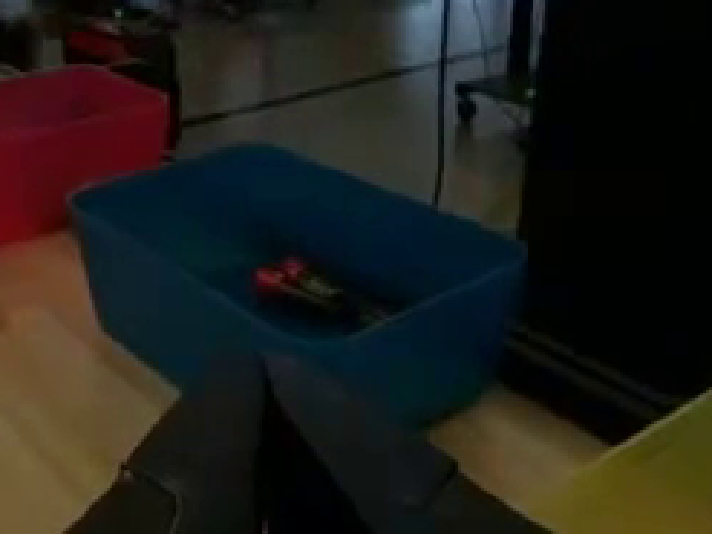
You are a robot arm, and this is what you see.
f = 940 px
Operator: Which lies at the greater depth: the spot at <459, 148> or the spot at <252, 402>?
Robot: spot at <459, 148>
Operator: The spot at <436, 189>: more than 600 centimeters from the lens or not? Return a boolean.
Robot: false
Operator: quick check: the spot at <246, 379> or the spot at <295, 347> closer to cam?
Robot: spot at <246, 379>
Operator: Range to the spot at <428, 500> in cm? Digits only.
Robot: 7.2
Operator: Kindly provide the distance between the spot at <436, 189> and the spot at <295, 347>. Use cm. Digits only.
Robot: 243.5
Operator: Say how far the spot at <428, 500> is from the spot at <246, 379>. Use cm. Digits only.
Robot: 3.0
